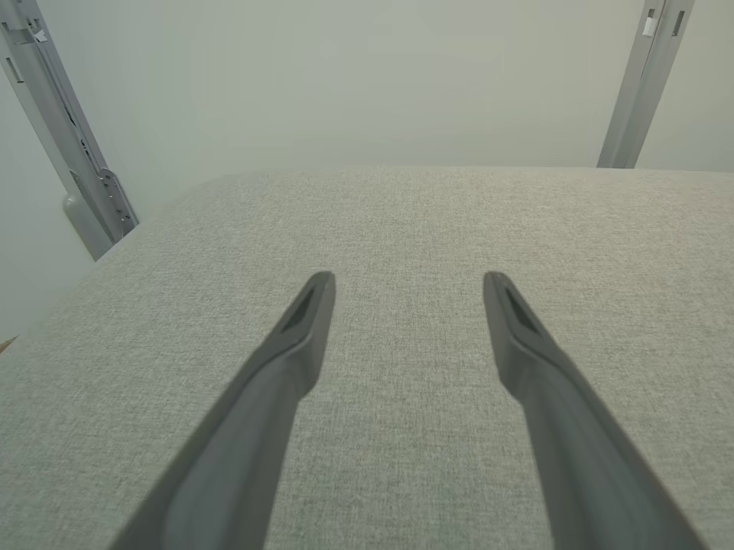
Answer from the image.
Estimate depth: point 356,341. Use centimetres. 20.4 cm
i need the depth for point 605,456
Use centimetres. 5.6 cm
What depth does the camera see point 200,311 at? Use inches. 9.3 in
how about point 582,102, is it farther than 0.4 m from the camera Yes
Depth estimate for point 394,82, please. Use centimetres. 60.5 cm
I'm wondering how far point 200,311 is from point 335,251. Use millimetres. 94 mm
